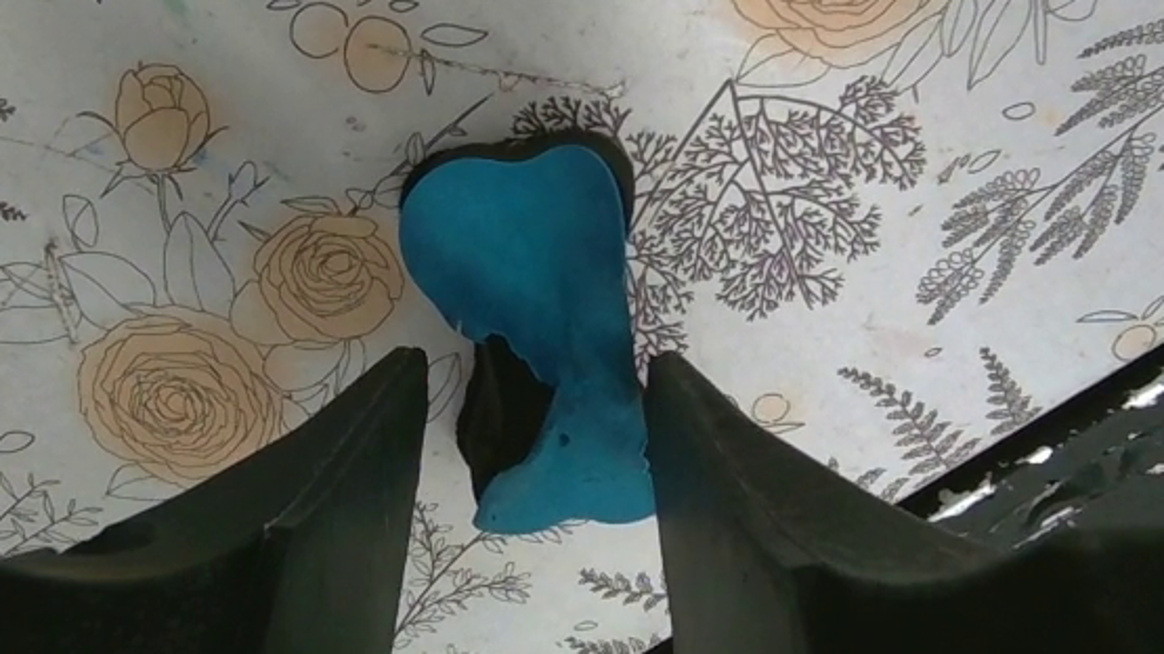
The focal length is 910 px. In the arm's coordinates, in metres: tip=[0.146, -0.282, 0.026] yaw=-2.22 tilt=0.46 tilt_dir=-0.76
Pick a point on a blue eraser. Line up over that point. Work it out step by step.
Blue eraser: at (529, 286)
Going straight down, the gripper lands at: (534, 369)
Error right in the image ≈ -0.001 m
Error up in the image ≈ 0.014 m
Image right, in the arm's axes = (cos(yaw), sin(yaw)) = (cos(-2.22), sin(-2.22)) = (-0.605, -0.797)
Image up, in the arm's axes = (-sin(yaw), cos(yaw)) = (0.797, -0.605)
Move = error right × image right + error up × image up = -0.001 × (-0.605, -0.797) + 0.014 × (0.797, -0.605) = (0.012, -0.008) m
New position = tip + move = (0.146, -0.282) + (0.012, -0.008) = (0.158, -0.290) m
Distance to move = √(0.012² + (-0.008)²) = 0.014 m
Lined up to begin with (within 0.02 m)? 0.014 < 0.02, so yes
